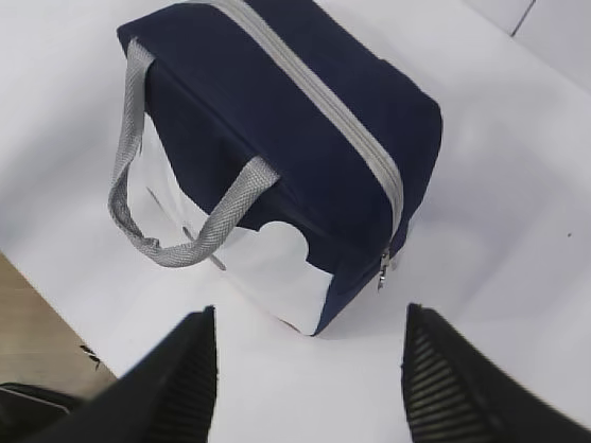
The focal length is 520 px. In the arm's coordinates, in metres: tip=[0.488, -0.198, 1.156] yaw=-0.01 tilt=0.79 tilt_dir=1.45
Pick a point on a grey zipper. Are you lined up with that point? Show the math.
Grey zipper: pixel (323, 89)
Going straight down, the gripper lands at: (253, 409)
Offset right in the image: about 0.029 m
Offset up in the image: about 0.178 m
Image right, in the arm's axes = (cos(yaw), sin(yaw)) = (cos(-0.01), sin(-0.01)) = (1.000, -0.010)
Image up, in the arm's axes = (-sin(yaw), cos(yaw)) = (0.010, 1.000)
Move = offset right * image right + offset up * image up = 0.029 * (1.000, -0.010) + 0.178 * (0.010, 1.000) = (0.031, 0.178) m
Target = tip + move = (0.488, -0.198) + (0.031, 0.178) = (0.519, -0.020) m
Length of the move = sqrt(0.031^2 + 0.178^2) = 0.181 m
Lined up (within 0.02 m)? 0.181 >= 0.02, so no
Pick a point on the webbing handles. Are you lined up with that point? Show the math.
Webbing handles: pixel (215, 226)
Going straight down, the gripper lands at: (253, 409)
Offset right in the image: about -0.033 m
Offset up in the image: about 0.101 m
Image right, in the arm's axes = (cos(yaw), sin(yaw)) = (cos(-0.01), sin(-0.01)) = (1.000, -0.010)
Image up, in the arm's axes = (-sin(yaw), cos(yaw)) = (0.010, 1.000)
Move = offset right * image right + offset up * image up = -0.033 * (1.000, -0.010) + 0.101 * (0.010, 1.000) = (-0.032, 0.101) m
Target = tip + move = (0.488, -0.198) + (-0.032, 0.101) = (0.456, -0.097) m
Length of the move = sqrt((-0.032)^2 + 0.101^2) = 0.106 m
Lined up (within 0.02 m)? 0.106 >= 0.02, so no
